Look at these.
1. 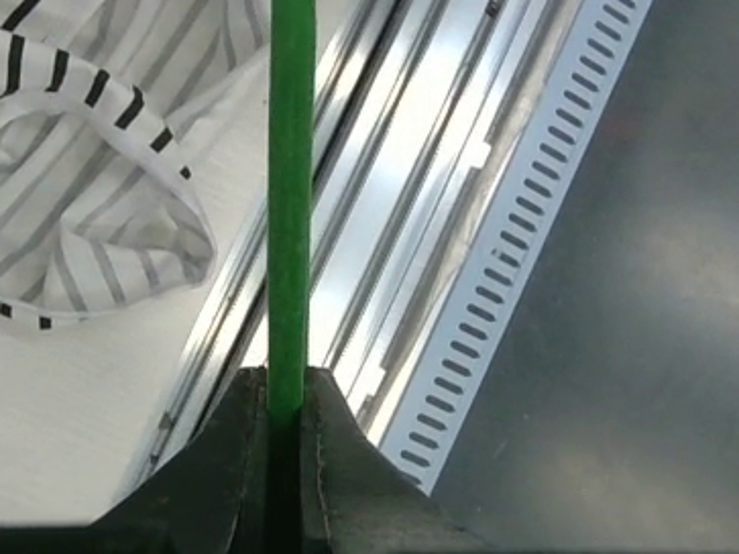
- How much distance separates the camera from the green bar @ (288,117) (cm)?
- Looks like 11.3cm.
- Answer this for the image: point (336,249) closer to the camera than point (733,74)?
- Yes.
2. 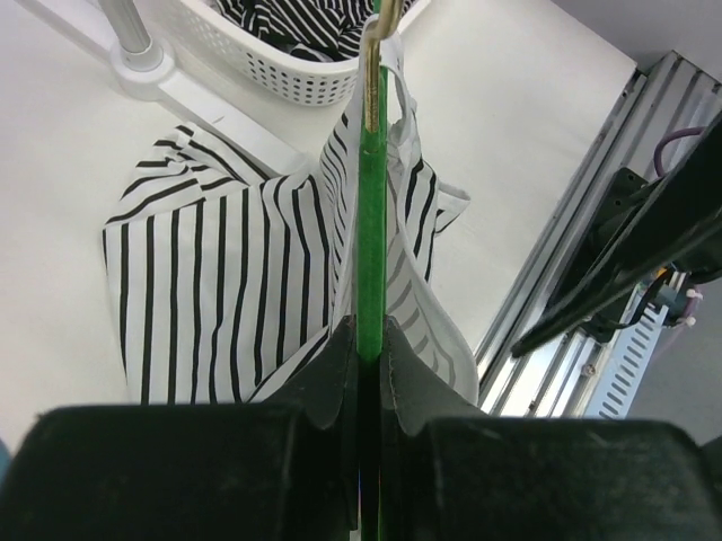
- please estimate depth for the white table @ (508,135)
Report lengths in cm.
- It's 48.4cm away.
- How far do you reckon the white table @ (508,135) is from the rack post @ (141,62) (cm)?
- Looks like 37.0cm.
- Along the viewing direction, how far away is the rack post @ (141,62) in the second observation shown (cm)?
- The depth is 38.5cm.
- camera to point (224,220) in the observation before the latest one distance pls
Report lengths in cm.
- Around 40.8cm.
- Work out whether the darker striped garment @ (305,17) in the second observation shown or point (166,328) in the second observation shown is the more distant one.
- My answer is the darker striped garment @ (305,17) in the second observation shown.
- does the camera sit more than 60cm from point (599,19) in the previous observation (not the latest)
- No.
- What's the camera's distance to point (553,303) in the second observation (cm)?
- 43.3cm, roughly.
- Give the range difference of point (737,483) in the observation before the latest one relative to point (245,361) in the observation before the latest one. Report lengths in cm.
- The gap is 10.2cm.
